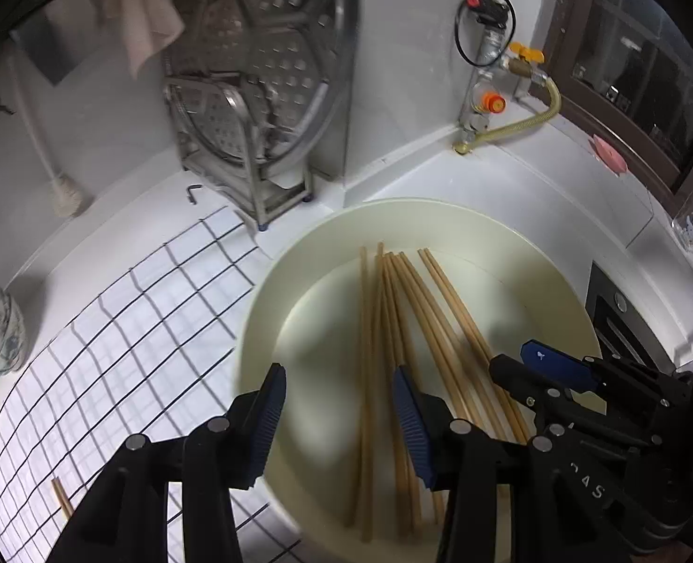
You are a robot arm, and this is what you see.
Checking: how far is the surface at [483, 236] from the surface at [360, 500]? (in meters) Format: JSON -> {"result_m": 0.248}
Find the distance between the surface at [574, 188] and the surface at [463, 250]. (in meters) Format: JSON -> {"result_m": 0.317}
Looking at this photo, what's the depth of the surface at [273, 273]? (in meters) Format: JSON -> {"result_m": 0.188}
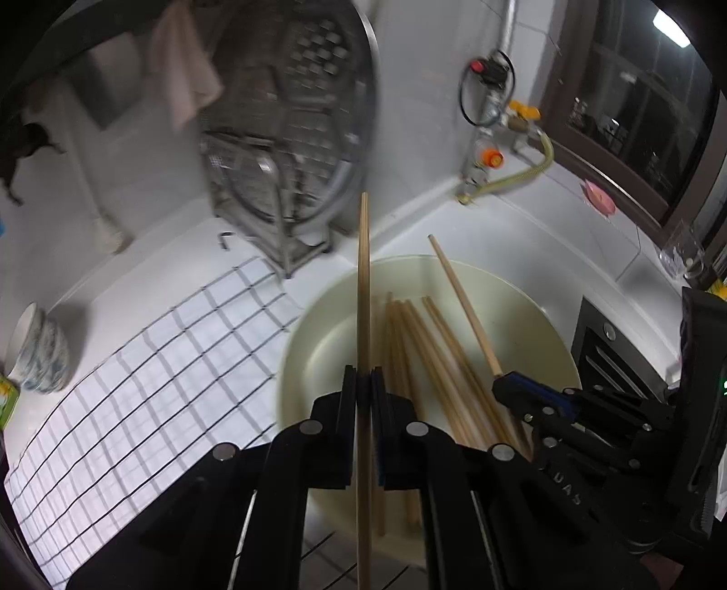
Checking: how far is the cream bowl near [318, 345] from the checked cloth near [150, 363]? (in meters) Format: JSON -> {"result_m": 0.206}
Find the distance between the surface at [500, 174] and the metal dish rack near [291, 136]. (in meters) Format: JSON -> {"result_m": 0.396}
Looking at this photo, what's the depth of the cream bowl near [318, 345]? (in meters) Format: JSON -> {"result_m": 0.271}
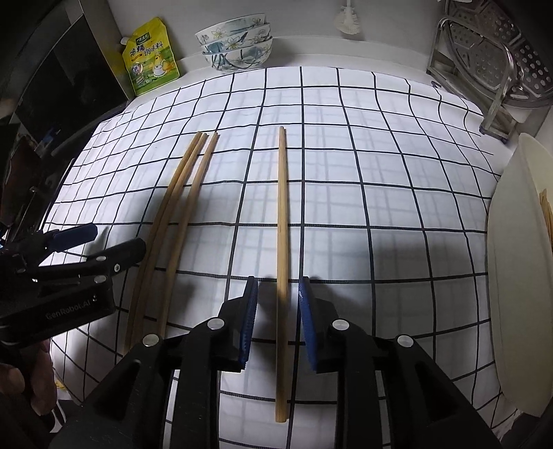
Checking: how far is the surface at [393, 141] from the surface at [172, 325]? (in meters) Format: JSON -> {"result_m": 0.247}
Find the distance between the surface at [367, 261] and the surface at [438, 330]. (in meters) Format: JSON -> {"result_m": 0.073}
Looking at this photo, what's the depth of the surface at [393, 141]? (in meters) Format: JSON -> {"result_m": 0.173}
